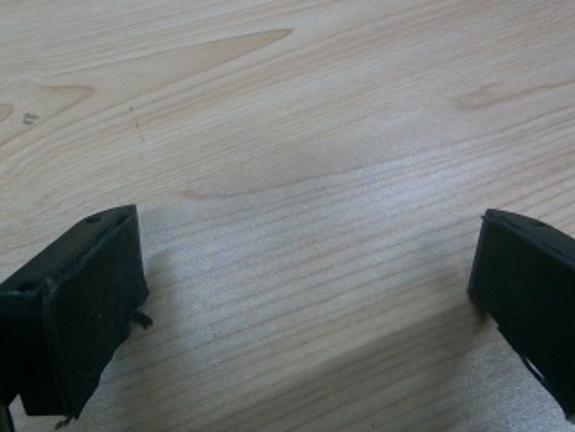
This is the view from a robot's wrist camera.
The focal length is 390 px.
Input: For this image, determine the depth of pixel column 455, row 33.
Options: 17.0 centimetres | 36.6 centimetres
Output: 17.0 centimetres
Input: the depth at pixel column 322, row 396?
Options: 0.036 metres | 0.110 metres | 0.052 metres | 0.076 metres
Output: 0.110 metres
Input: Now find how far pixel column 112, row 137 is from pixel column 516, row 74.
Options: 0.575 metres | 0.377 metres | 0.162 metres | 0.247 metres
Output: 0.162 metres
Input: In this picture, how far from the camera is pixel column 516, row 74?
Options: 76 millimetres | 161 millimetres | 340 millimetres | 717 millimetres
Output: 161 millimetres
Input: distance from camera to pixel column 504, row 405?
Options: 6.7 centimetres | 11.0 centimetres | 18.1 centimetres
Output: 11.0 centimetres
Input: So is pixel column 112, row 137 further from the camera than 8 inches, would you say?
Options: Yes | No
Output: No
